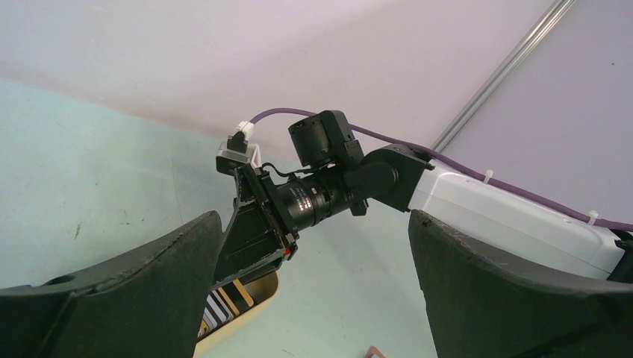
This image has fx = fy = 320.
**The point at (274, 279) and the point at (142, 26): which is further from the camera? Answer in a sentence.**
The point at (142, 26) is farther.

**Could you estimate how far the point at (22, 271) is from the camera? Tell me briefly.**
Looks like 10.9 inches.

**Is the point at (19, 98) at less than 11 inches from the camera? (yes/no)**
No

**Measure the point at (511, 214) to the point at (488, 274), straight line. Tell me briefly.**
Around 10.2 inches.

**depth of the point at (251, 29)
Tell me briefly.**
20.7 inches from the camera.

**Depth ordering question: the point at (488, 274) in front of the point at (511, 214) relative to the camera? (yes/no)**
Yes

